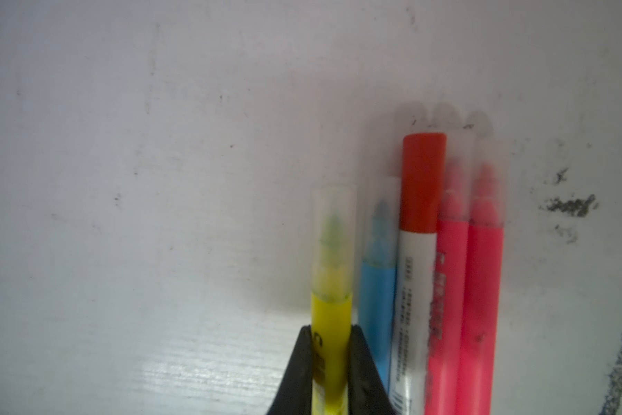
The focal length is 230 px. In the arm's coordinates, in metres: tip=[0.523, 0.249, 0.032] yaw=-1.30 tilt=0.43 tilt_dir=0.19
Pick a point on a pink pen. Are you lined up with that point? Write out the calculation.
Pink pen: pixel (482, 265)
Where the gripper would land: (328, 337)
Error right in the picture ≈ 0.067 m
Error up in the picture ≈ 0.025 m
Picture right, in the arm's axes = (cos(yaw), sin(yaw)) = (cos(-1.30), sin(-1.30)) = (0.267, -0.964)
Picture up, in the arm's axes = (-sin(yaw), cos(yaw)) = (0.964, 0.267)
Move = error right · picture right + error up · picture up = 0.067 · (0.267, -0.964) + 0.025 · (0.964, 0.267) = (0.042, -0.058) m
Target = tip + move = (0.523, 0.249) + (0.042, -0.058) = (0.565, 0.191) m
Length of the move = √(0.042² + (-0.058)²) = 0.072 m
Lined up (within 0.02 m)? 0.072 ≥ 0.02, so no
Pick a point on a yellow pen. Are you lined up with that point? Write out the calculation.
Yellow pen: pixel (330, 391)
Where the gripper would land: (328, 337)
Error right in the picture ≈ 0.001 m
Error up in the picture ≈ -0.009 m
Picture right, in the arm's axes = (cos(yaw), sin(yaw)) = (cos(-1.30), sin(-1.30)) = (0.267, -0.964)
Picture up, in the arm's axes = (-sin(yaw), cos(yaw)) = (0.964, 0.267)
Move = error right · picture right + error up · picture up = 0.001 · (0.267, -0.964) + (-0.009) · (0.964, 0.267) = (-0.008, -0.003) m
Target = tip + move = (0.523, 0.249) + (-0.008, -0.003) = (0.515, 0.246) m
Length of the move = √((-0.008)² + (-0.003)²) = 0.009 m
Lined up (within 0.02 m)? 0.009 < 0.02, so yes
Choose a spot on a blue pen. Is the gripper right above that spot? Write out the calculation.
Blue pen: pixel (383, 192)
Where the gripper would land: (328, 337)
Error right in the picture ≈ 0.026 m
Error up in the picture ≈ 0.055 m
Picture right, in the arm's axes = (cos(yaw), sin(yaw)) = (cos(-1.30), sin(-1.30)) = (0.267, -0.964)
Picture up, in the arm's axes = (-sin(yaw), cos(yaw)) = (0.964, 0.267)
Move = error right · picture right + error up · picture up = 0.026 · (0.267, -0.964) + 0.055 · (0.964, 0.267) = (0.060, -0.010) m
Target = tip + move = (0.523, 0.249) + (0.060, -0.010) = (0.583, 0.239) m
Length of the move = √(0.060² + (-0.010)²) = 0.061 m
Lined up (within 0.02 m)? 0.061 ≥ 0.02, so no
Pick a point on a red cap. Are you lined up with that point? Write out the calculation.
Red cap: pixel (425, 144)
Where the gripper would land: (328, 337)
Error right in the picture ≈ 0.040 m
Error up in the picture ≈ 0.073 m
Picture right, in the arm's axes = (cos(yaw), sin(yaw)) = (cos(-1.30), sin(-1.30)) = (0.267, -0.964)
Picture up, in the arm's axes = (-sin(yaw), cos(yaw)) = (0.964, 0.267)
Move = error right · picture right + error up · picture up = 0.040 · (0.267, -0.964) + 0.073 · (0.964, 0.267) = (0.081, -0.019) m
Target = tip + move = (0.523, 0.249) + (0.081, -0.019) = (0.604, 0.230) m
Length of the move = √(0.081² + (-0.019)²) = 0.083 m
Lined up (within 0.02 m)? 0.083 ≥ 0.02, so no
